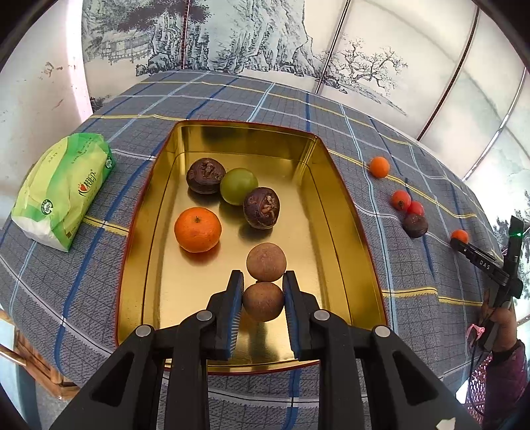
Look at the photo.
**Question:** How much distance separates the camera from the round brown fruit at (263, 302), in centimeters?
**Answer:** The depth is 10.0 cm.

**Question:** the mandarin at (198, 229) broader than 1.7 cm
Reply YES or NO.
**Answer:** YES.

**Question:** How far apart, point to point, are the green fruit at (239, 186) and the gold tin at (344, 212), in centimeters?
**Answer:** 10.0 cm

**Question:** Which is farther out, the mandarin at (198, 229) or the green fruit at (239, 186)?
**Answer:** That's the green fruit.

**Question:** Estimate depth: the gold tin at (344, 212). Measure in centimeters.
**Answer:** Approximately 18.0 cm.

